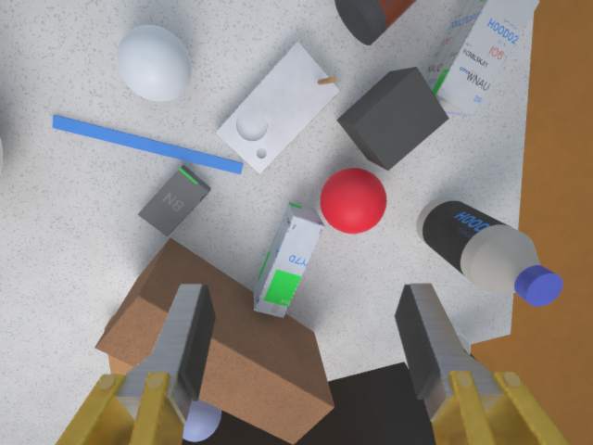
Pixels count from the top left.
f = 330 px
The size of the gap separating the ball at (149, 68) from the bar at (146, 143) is 0.043 m.
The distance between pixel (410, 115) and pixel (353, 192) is 0.082 m.
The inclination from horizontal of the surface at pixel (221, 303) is 90°.
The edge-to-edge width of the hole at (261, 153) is 0.010 m.
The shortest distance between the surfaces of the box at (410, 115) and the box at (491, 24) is 0.006 m.
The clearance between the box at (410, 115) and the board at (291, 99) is 0.020 m.
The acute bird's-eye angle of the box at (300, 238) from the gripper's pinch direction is 68°.
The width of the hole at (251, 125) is 0.029 m.
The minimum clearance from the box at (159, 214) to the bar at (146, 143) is 0.004 m.
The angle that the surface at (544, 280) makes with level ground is 1°.
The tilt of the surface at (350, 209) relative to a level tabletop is 21°.
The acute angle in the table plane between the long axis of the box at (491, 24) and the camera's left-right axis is 65°.
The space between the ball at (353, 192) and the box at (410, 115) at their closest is 0.009 m.
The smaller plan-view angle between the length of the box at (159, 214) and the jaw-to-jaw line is 44°.
